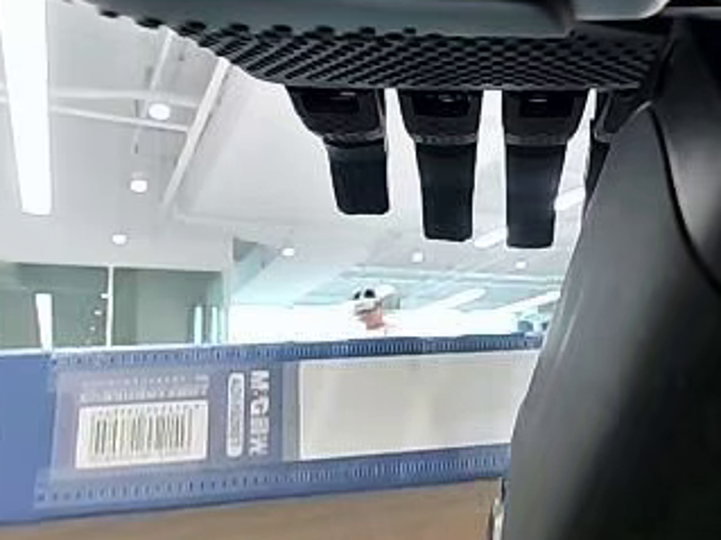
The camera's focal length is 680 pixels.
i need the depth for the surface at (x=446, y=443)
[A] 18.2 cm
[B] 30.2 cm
A
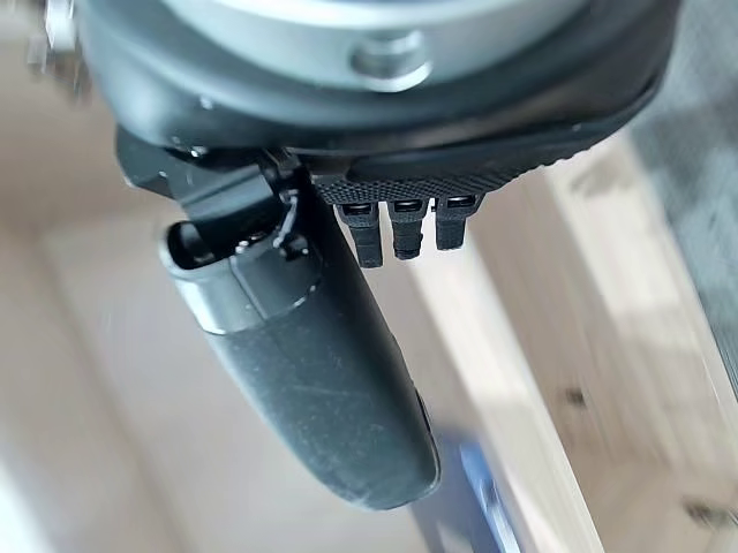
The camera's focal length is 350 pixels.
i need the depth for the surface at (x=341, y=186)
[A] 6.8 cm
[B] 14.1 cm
A
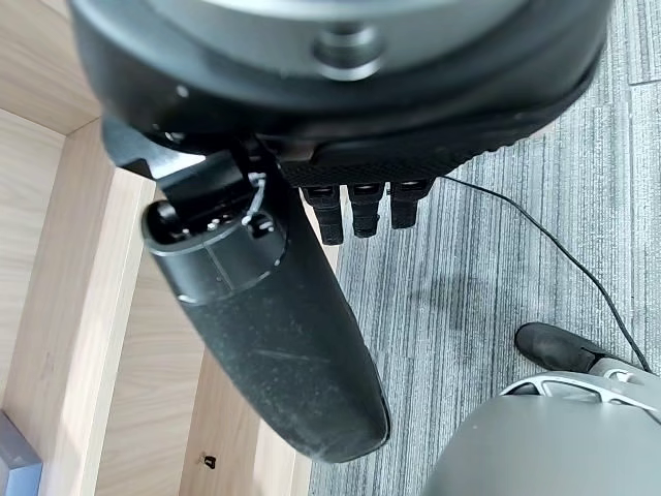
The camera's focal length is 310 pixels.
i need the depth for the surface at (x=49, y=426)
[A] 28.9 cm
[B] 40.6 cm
B
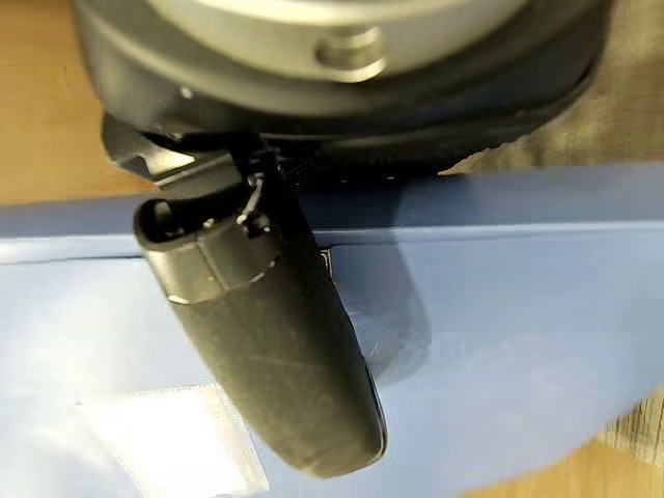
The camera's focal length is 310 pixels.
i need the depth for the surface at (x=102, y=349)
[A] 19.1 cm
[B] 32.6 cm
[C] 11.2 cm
C
